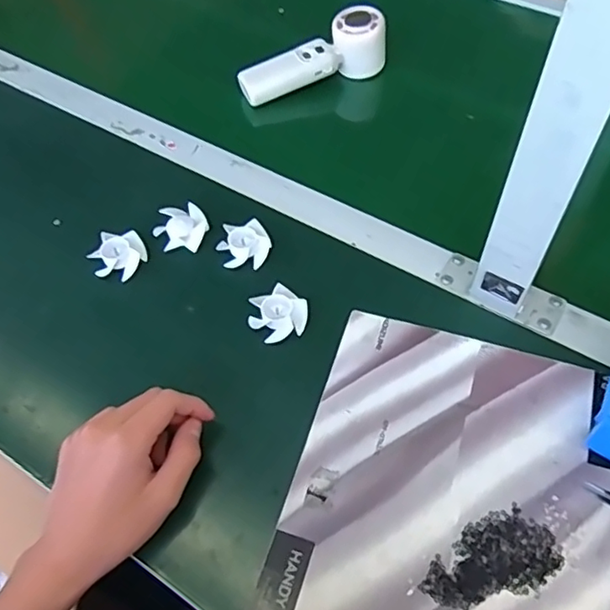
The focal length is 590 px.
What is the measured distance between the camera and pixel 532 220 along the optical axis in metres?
0.39

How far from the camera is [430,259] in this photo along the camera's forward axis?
0.51 m

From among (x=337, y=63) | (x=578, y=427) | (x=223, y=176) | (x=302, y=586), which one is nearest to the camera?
(x=302, y=586)

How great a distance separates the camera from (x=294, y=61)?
64.0 cm

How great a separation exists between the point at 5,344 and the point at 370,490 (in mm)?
314

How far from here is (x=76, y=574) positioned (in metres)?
0.36

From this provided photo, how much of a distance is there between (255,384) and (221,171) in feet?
0.78

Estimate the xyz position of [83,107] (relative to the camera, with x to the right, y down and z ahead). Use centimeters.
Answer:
(-24.2, -21.7, 65.0)

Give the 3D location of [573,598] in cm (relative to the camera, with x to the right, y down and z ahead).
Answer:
(16.3, 17.8, 36.0)

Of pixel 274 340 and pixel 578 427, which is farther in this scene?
pixel 274 340

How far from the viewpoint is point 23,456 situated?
0.43 metres

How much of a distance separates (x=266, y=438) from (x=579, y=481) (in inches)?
8.48

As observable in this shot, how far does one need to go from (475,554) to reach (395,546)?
0.166ft

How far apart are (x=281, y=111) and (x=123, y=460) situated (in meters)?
0.44

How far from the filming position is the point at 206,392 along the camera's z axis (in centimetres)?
45.0

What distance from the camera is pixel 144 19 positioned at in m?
1.70

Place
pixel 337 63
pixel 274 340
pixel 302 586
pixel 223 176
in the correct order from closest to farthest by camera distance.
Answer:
pixel 302 586
pixel 274 340
pixel 223 176
pixel 337 63

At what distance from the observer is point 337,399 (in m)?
0.44

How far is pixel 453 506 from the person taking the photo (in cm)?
39.4

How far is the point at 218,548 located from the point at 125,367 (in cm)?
16.5

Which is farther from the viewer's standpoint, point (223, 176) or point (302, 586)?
point (223, 176)

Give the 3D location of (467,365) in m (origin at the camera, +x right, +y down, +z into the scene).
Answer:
(0.124, 0.046, 0.452)
